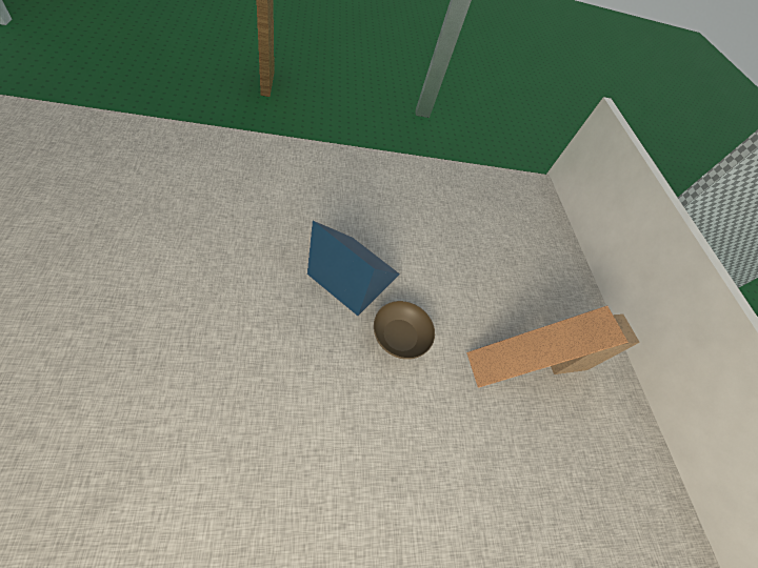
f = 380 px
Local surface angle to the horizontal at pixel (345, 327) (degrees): 0
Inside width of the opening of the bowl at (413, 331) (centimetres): 10.4
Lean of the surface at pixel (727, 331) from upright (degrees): 0
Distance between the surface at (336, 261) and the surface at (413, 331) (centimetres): 18.7
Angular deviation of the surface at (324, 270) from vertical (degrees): 0
